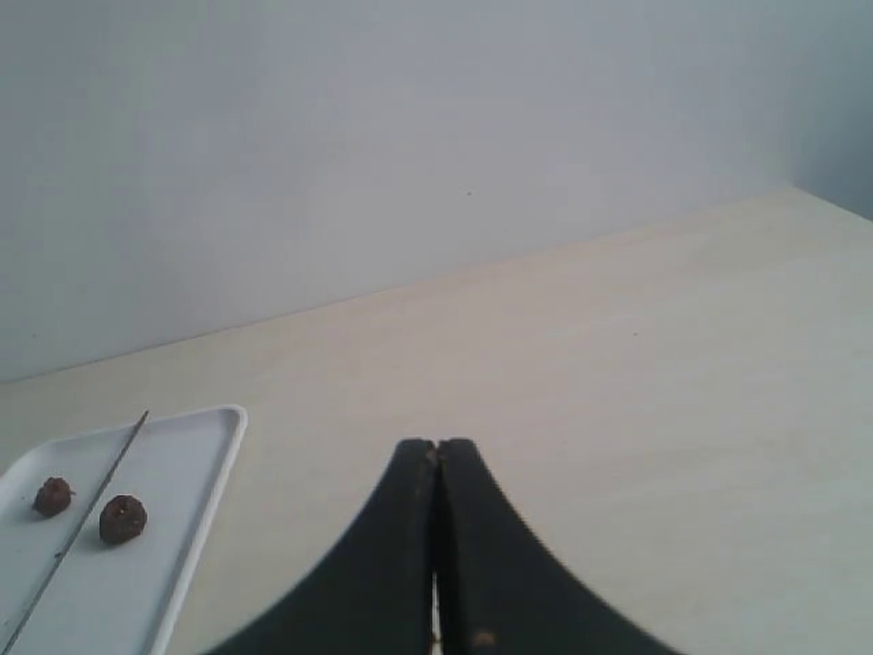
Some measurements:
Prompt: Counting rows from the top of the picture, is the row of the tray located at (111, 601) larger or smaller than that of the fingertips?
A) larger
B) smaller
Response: A) larger

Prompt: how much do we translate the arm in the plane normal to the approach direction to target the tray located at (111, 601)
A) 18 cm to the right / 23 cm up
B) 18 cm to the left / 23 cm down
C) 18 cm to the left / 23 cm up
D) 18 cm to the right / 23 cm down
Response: B) 18 cm to the left / 23 cm down

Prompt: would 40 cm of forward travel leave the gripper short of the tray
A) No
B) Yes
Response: A) No

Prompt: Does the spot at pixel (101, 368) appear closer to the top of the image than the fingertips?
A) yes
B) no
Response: A) yes

